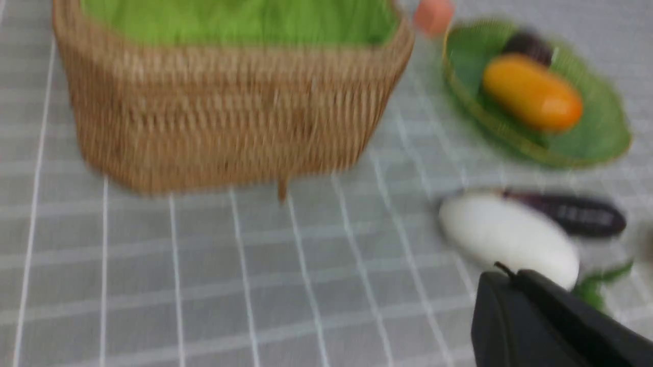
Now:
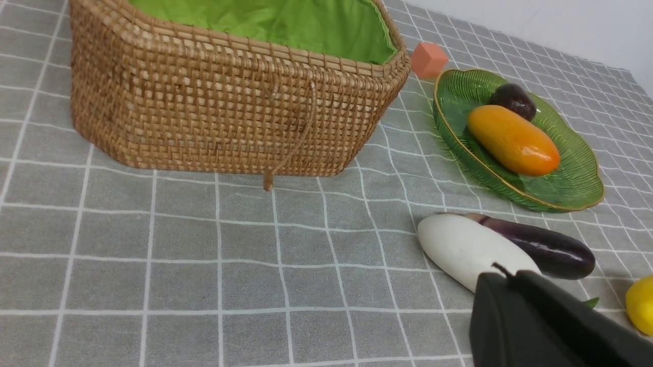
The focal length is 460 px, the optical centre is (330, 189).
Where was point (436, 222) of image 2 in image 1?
[458, 206]
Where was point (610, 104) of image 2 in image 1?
[631, 29]
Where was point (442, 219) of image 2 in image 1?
[463, 202]
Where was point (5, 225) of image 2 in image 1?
[35, 279]
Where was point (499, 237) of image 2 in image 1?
[523, 212]
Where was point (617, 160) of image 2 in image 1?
[642, 93]
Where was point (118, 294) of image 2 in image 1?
[154, 330]
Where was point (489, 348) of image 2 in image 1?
on the gripper
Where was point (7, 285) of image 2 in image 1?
[48, 341]
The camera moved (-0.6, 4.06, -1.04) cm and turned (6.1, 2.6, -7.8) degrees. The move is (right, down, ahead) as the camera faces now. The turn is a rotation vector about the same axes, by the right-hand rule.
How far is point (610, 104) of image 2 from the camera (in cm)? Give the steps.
Same point in image 1: (631, 29)
Lens distortion: small
With the camera's turn undone = (631, 29) rotated by (-6.1, -2.6, 7.8) degrees = (609, 124)
Parallax in y = 124 - 104 = 20 px
Pixels from centre = 124 - 189 = -65 px
Depth = (focal length · move down - pixels from centre · move ahead) / parallax = (460 · 4.06 - (-65) · (-1.04)) / 20 = (1867.6 - 67.6) / 20 = 1800 / 20 = 90.0 cm
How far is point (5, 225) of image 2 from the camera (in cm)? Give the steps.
Same point in image 1: (35, 279)
Lens distortion: small
With the camera's turn undone = (35, 279) rotated by (-6.1, -2.6, 7.8) degrees = (-16, 290)
Parallax in y = 290 - 225 = 65 px
Pixels from centre = 290 - 189 = 101 px
Depth = (focal length · move down - pixels from centre · move ahead) / parallax = (460 · 4.06 - 101 · (-1.04)) / 65 = (1867.6 - (-105.04)) / 65 = 1972.64 / 65 = 30.3 cm
